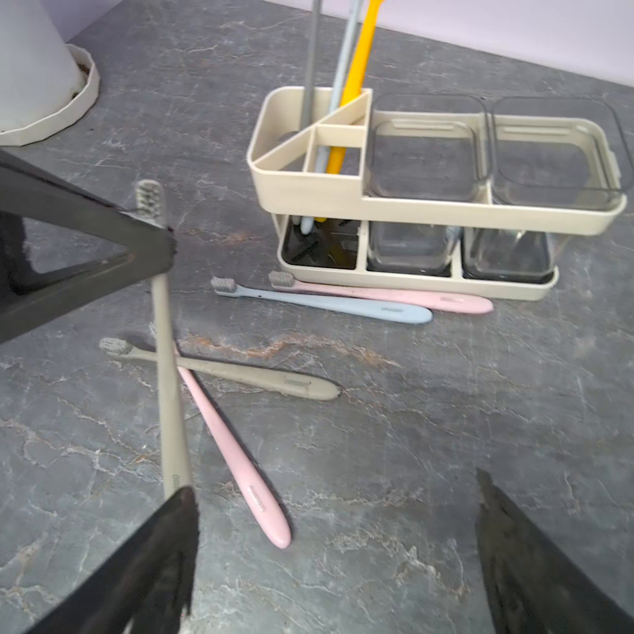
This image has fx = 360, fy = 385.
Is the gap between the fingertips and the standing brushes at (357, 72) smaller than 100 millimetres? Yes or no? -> No.
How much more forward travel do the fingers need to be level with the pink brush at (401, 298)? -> About 20.3 centimetres.
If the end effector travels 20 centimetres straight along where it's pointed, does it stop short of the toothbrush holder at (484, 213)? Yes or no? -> No.
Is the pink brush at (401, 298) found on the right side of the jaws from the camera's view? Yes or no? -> Yes.
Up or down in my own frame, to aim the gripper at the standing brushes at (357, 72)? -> Up.
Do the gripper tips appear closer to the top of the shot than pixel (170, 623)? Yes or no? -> Yes.
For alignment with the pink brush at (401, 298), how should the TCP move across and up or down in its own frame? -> Right by 5.3 centimetres, down by 3.6 centimetres.
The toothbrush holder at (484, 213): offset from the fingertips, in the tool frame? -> Right by 9.1 centimetres, up by 3.9 centimetres, forward by 15.9 centimetres.
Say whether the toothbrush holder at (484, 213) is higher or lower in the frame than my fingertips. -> Higher.
